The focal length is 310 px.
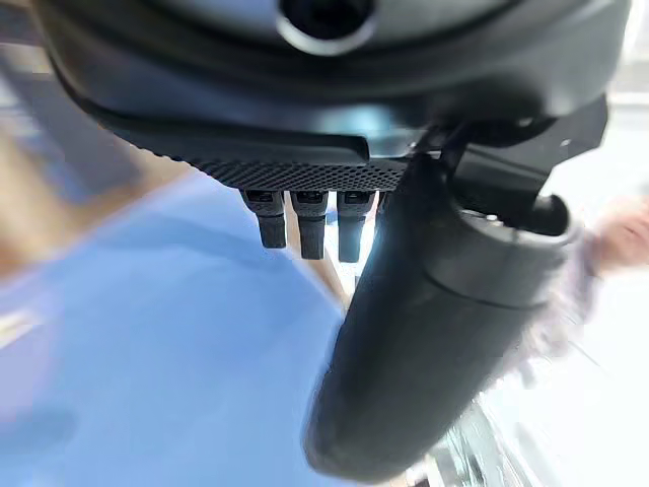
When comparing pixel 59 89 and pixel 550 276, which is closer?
pixel 550 276

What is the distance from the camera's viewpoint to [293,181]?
91mm

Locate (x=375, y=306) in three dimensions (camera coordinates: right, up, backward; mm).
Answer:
(10, -13, -78)

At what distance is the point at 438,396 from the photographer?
82mm

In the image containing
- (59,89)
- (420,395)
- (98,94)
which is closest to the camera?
(98,94)

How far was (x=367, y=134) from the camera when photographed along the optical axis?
0.063 m

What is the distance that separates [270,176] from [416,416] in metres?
0.082

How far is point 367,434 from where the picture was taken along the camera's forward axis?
3.59 inches

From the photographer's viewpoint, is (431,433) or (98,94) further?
(431,433)

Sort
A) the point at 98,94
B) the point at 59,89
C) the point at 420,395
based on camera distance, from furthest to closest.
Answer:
the point at 59,89
the point at 420,395
the point at 98,94

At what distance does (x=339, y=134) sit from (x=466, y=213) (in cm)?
3.1

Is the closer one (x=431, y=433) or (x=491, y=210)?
(x=491, y=210)

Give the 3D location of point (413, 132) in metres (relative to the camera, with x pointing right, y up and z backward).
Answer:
(0.015, 0.024, -0.061)

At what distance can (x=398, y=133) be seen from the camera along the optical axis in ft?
0.203

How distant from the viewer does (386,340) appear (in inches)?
3.11

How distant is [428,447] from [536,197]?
76mm

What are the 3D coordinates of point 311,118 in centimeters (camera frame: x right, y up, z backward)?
(-0.5, 2.7, -6.0)

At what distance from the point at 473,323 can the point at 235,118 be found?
67mm

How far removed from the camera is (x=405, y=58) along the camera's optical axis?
4.9 centimetres

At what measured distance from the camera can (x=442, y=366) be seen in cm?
7.7

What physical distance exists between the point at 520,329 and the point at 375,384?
0.130ft

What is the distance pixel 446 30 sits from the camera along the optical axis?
0.045 metres

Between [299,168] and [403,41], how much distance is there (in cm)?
4.3
